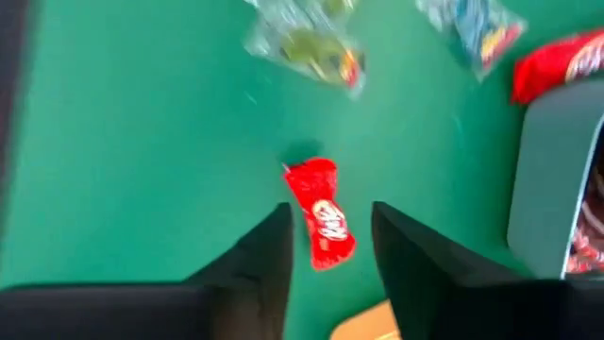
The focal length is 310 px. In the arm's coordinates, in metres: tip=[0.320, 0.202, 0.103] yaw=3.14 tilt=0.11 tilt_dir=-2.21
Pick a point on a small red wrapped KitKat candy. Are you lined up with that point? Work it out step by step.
Small red wrapped KitKat candy: pixel (321, 212)
Spot straight below the gripper: (310, 165)
Gap right in the picture ≈ 0.006 m
Gap up in the picture ≈ -0.027 m
Picture right, in the arm's axes = (cos(yaw), sin(yaw)) = (cos(3.14), sin(3.14)) = (-1.000, 0.002)
Picture up, in the arm's axes = (-sin(yaw), cos(yaw)) = (-0.002, -1.000)
Move = gap right × picture right + gap up × picture up = 0.006 × (-1.000, 0.002) + (-0.027) × (-0.002, -1.000) = (-0.006, 0.027) m
Target = tip + move = (0.320, 0.202) + (-0.006, 0.027) = (0.314, 0.229) m
Length of the move = √((-0.006)² + 0.027²) = 0.028 m
Lined up (within 0.02 m)? 0.028 ≥ 0.02, so no
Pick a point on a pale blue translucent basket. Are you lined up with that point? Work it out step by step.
Pale blue translucent basket: pixel (546, 179)
Spot straight below the gripper: (310, 165)
Gap right in the picture ≈ 0.150 m
Gap up in the picture ≈ -0.011 m
Picture right, in the arm's axes = (cos(yaw), sin(yaw)) = (cos(3.14), sin(3.14)) = (-1.000, 0.002)
Picture up, in the arm's axes = (-sin(yaw), cos(yaw)) = (-0.002, -1.000)
Move = gap right × picture right + gap up × picture up = 0.150 × (-1.000, 0.002) + (-0.011) × (-0.002, -1.000) = (-0.150, 0.011) m
Target = tip + move = (0.320, 0.202) + (-0.150, 0.011) = (0.170, 0.213) m
Length of the move = √((-0.150)² + 0.011²) = 0.150 m
Lined up (within 0.02 m)? 0.150 ≥ 0.02, so no
